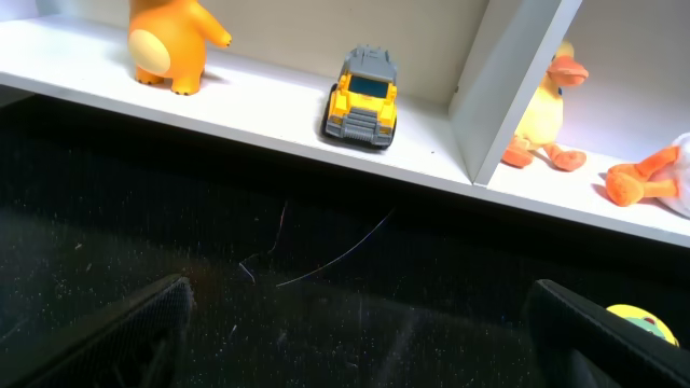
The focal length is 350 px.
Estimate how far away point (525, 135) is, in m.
0.344
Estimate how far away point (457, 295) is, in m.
0.315
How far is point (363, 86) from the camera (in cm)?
29.3
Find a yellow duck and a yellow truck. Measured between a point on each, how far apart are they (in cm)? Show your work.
Yellow duck: at (540, 124), depth ~ 34.6 cm
Yellow truck: at (360, 116), depth ~ 28.3 cm
Difference in the image plane ~ 18.4 cm
Depth difference = 34.6 - 28.3 = 6.3 cm
Total distance = sqrt(difference in the image plane**2 + depth difference**2) = sqrt(18.4**2 + 6.3**2) = 19.4 cm
